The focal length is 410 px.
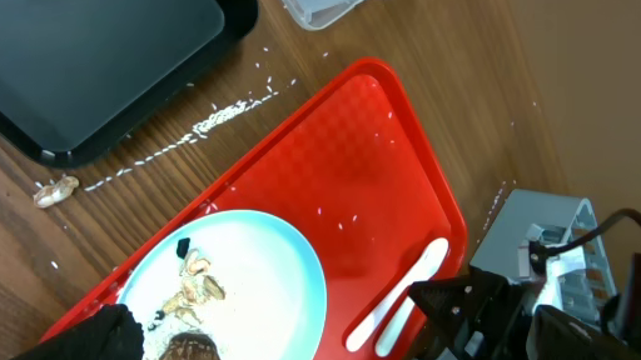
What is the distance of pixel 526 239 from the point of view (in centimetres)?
53.3

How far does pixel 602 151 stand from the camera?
64.5cm

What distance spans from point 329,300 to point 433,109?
0.260 meters

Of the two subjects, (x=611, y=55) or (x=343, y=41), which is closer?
(x=343, y=41)

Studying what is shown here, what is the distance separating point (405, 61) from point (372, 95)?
69 millimetres

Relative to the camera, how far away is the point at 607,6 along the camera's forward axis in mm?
507

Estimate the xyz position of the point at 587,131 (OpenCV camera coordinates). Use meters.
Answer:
(0.433, -0.078, 0.638)

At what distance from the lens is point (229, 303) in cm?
33.0

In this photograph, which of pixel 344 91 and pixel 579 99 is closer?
pixel 344 91

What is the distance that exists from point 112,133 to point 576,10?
58.5 centimetres

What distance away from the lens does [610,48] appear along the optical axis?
1.762 ft

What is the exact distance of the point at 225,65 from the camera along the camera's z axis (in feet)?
1.093

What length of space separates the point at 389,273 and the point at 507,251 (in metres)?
0.189

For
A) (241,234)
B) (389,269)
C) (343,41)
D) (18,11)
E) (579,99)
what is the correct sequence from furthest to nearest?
(579,99) → (389,269) → (343,41) → (241,234) → (18,11)

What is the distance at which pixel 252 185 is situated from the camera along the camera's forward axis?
349 millimetres

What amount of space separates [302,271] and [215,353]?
0.320 ft

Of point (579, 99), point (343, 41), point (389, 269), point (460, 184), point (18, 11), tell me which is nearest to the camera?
point (18, 11)

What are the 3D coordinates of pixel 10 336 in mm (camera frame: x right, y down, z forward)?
(-193, 98, 258)

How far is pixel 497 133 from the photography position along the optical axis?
0.584 metres

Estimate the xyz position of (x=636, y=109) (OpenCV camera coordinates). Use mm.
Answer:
(458, -103, 567)

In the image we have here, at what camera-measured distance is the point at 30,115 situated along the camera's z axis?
0.259 m

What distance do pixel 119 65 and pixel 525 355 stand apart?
355mm

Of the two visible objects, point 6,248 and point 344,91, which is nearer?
point 6,248
